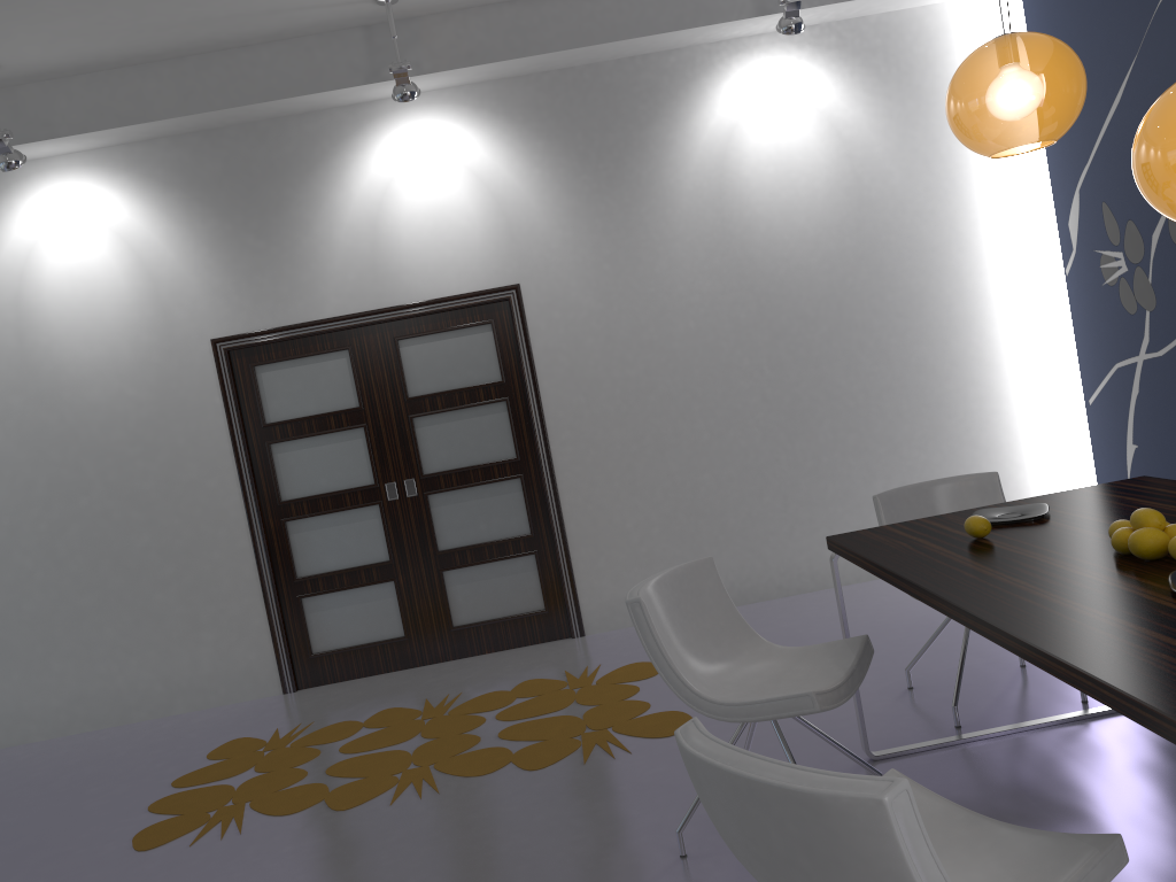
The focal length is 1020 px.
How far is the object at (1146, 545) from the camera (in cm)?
243.5
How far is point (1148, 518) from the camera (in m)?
2.454
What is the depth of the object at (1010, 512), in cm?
321.8
